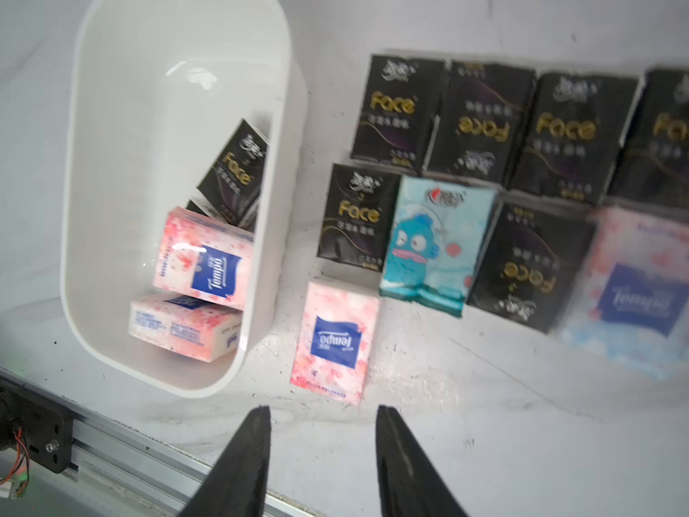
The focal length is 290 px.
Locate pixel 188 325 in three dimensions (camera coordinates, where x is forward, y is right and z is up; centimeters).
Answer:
(19.3, -10.9, -4.3)

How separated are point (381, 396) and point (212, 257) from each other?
0.509 feet

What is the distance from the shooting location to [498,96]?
0.17 m

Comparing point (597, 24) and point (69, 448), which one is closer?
point (597, 24)

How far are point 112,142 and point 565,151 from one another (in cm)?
30.0

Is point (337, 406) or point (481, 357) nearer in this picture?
point (481, 357)

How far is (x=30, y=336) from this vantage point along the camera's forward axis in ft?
0.99

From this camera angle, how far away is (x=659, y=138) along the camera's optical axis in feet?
0.52

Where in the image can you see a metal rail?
(120,443)

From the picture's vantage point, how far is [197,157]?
0.24m

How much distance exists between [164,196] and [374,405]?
241 mm

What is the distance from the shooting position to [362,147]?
19.1 centimetres

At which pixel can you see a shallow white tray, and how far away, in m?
(73, 180), 0.190 m

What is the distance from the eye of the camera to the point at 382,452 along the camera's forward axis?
0.312ft

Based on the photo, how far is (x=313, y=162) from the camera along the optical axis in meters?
0.22

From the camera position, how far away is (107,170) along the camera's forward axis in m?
0.21

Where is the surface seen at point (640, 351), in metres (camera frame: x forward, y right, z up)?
(0.162, 0.152, -0.045)

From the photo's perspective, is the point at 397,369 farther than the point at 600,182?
Yes

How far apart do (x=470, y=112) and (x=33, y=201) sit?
424 mm
